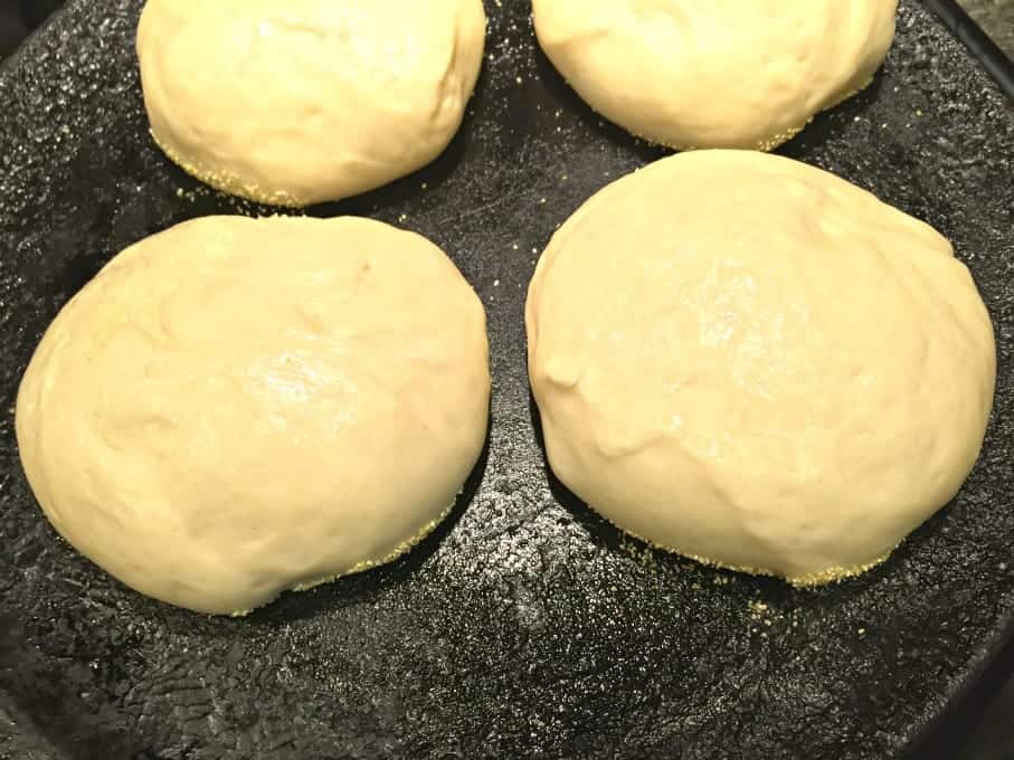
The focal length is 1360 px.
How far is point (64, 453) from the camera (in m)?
0.27
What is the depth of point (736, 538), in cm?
27.1
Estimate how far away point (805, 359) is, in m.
0.26
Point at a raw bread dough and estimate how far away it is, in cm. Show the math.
Location: (255, 405)
Edges: (27, 472), (483, 338)
Apparent size = sqrt((483 - 27)^2 + (472 - 338)^2) = 475 px
Actual size: about 9.5 cm
Distance from the camera = focal length * actual size / apparent size = 1360 * 9.5 / 475 = 27.2 cm
